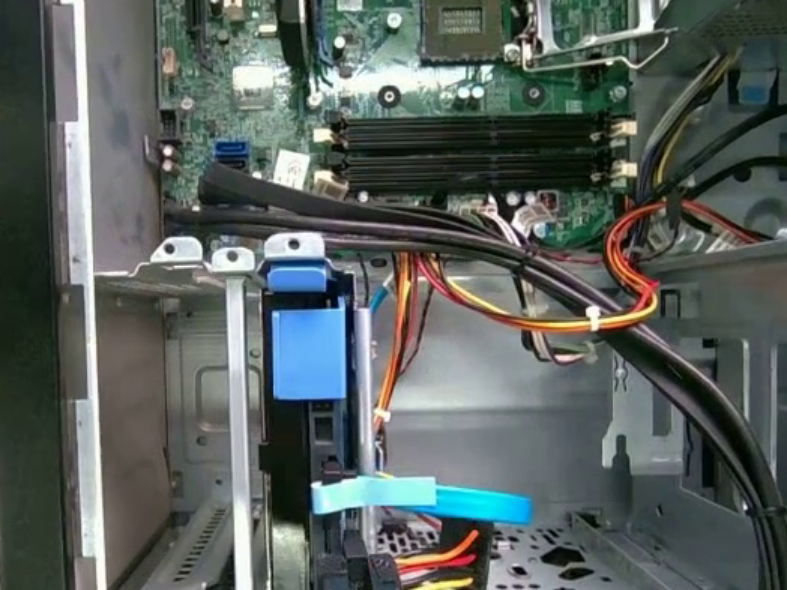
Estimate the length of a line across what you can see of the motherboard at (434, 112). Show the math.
Real size ≈ 24.1 cm
Endpoints: (159, 112), (630, 112)
Size in the image = 630 − 159 = 471 px
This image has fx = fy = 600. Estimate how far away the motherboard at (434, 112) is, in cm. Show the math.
Depth = focal length × real size ÷ size in the image = 600 × 24.1 ÷ 471 = 30.7 cm
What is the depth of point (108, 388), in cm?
23.9
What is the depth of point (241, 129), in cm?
30.8
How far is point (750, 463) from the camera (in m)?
0.197
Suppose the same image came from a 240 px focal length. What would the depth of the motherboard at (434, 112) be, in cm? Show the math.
Depth = focal length × real size ÷ size in the image = 240 × 24.1 ÷ 471 = 12.3 cm
